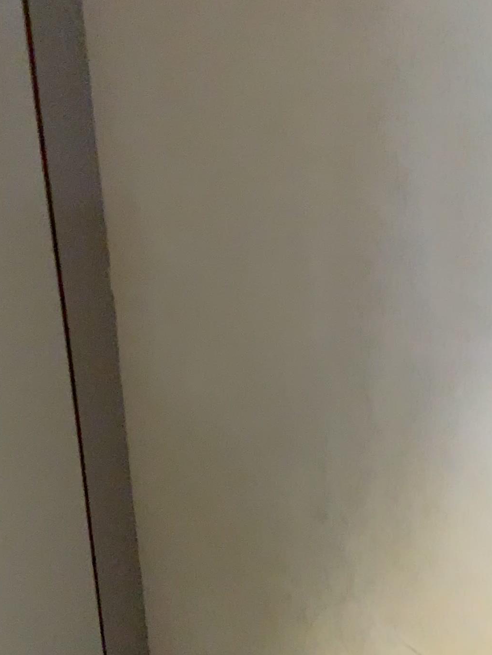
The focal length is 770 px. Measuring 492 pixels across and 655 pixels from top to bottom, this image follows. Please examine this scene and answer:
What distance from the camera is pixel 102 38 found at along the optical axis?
0.63 m

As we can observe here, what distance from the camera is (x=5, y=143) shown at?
64cm

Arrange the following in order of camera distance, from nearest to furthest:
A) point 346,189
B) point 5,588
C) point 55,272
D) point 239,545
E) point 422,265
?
point 422,265
point 346,189
point 239,545
point 55,272
point 5,588

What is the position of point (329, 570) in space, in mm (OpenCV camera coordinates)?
(52, 153, 476)

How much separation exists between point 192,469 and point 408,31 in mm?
416

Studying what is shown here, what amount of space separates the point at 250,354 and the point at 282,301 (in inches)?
2.6

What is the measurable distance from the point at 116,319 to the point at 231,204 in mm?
261

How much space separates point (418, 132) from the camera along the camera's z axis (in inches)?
13.2

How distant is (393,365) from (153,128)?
293 mm

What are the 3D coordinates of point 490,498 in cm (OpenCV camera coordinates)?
(11, 8, 34)

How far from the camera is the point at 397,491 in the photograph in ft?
1.31

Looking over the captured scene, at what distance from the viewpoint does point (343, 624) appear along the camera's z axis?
473 millimetres

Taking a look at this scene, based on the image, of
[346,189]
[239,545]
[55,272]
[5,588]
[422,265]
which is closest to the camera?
[422,265]

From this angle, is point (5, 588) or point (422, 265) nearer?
point (422, 265)

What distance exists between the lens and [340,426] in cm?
43

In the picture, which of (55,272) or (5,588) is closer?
(55,272)

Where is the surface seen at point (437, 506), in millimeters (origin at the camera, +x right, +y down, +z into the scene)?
(95, 88, 373)

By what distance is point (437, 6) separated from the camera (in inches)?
12.4

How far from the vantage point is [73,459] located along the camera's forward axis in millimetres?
753

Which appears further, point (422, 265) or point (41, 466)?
point (41, 466)

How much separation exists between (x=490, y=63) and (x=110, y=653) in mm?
755

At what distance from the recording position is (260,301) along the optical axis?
1.60 ft

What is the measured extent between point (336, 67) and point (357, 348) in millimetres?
142
